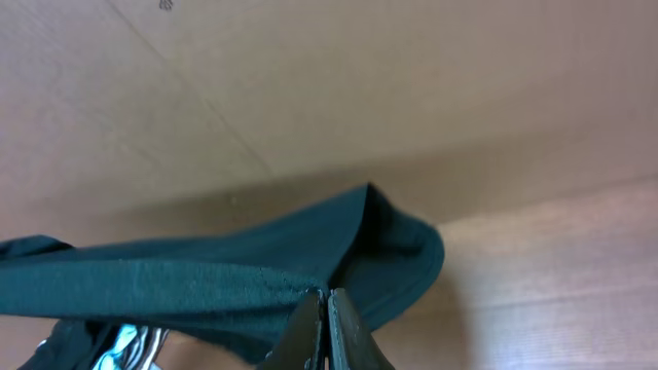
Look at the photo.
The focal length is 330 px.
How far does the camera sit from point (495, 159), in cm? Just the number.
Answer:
51.5
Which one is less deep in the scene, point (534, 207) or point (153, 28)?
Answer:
point (153, 28)
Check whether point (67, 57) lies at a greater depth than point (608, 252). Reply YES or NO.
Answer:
NO
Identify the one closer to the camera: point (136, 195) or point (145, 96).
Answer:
point (145, 96)
